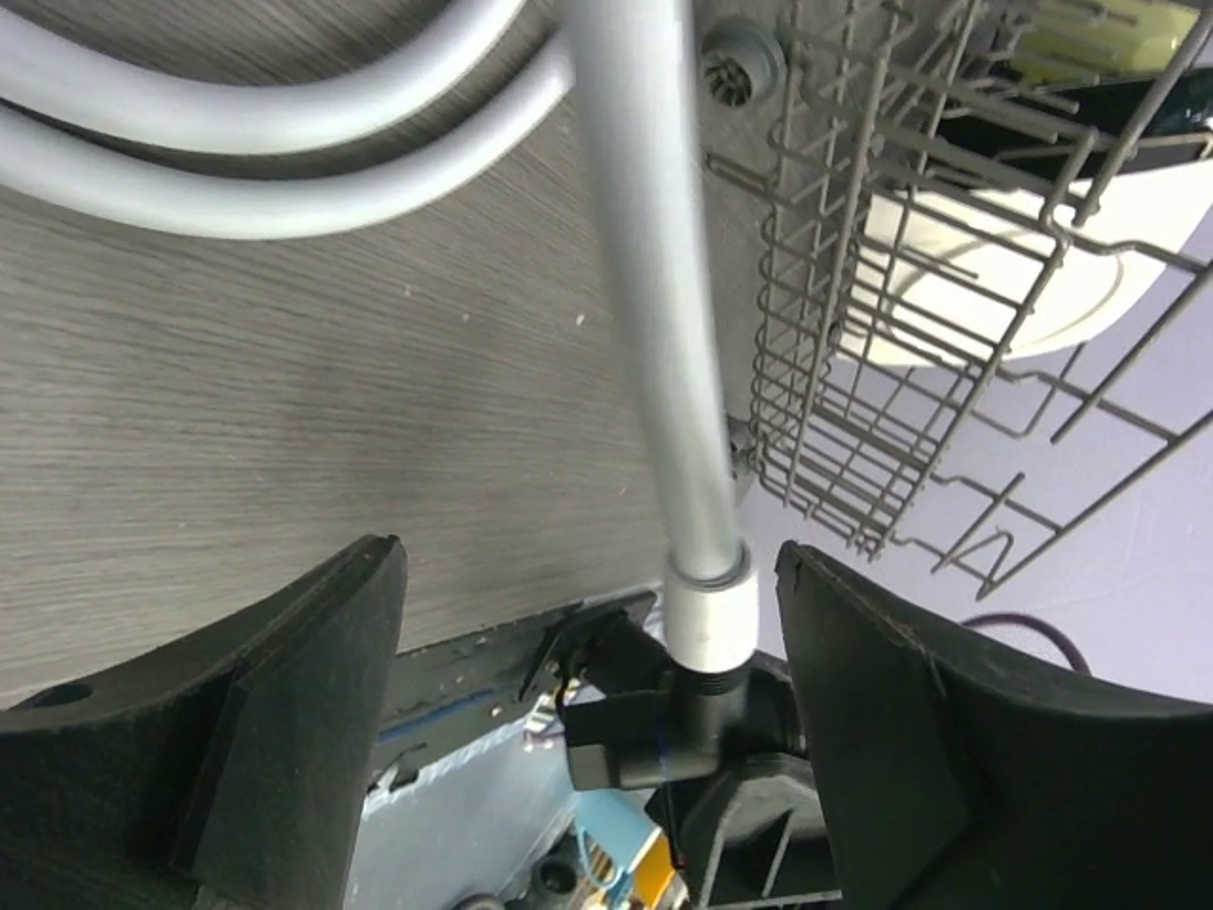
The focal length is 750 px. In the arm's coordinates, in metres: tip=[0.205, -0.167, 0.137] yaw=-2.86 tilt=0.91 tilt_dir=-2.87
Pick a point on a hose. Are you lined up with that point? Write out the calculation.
Hose: pixel (99, 93)
Going straight down, the gripper lands at: (220, 304)
Gap right in the image ≈ -0.010 m
Gap up in the image ≈ 0.064 m
Image right, in the arm's axes = (cos(yaw), sin(yaw)) = (cos(-2.86), sin(-2.86)) = (-0.961, -0.278)
Image up, in the arm's axes = (-sin(yaw), cos(yaw)) = (0.278, -0.961)
Move = gap right × image right + gap up × image up = -0.010 × (-0.961, -0.278) + 0.064 × (0.278, -0.961) = (0.027, -0.059) m
New position = tip + move = (0.205, -0.167) + (0.027, -0.059) = (0.232, -0.226) m
Distance to move = √(0.027² + (-0.059)²) = 0.065 m
Lined up (within 0.02 m)? 0.065 ≥ 0.02, so no
